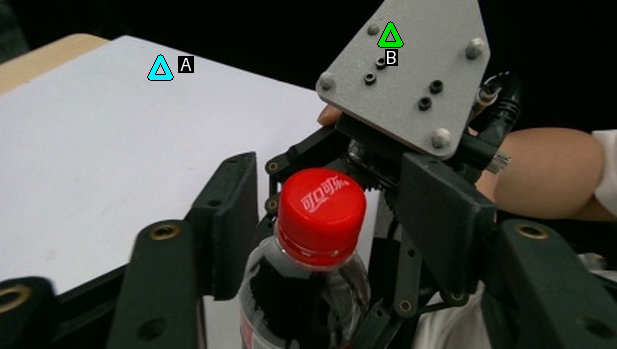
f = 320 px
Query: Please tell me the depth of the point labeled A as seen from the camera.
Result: about 500 millimetres
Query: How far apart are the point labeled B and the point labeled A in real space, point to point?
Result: about 473 millimetres
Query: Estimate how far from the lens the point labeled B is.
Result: about 128 millimetres
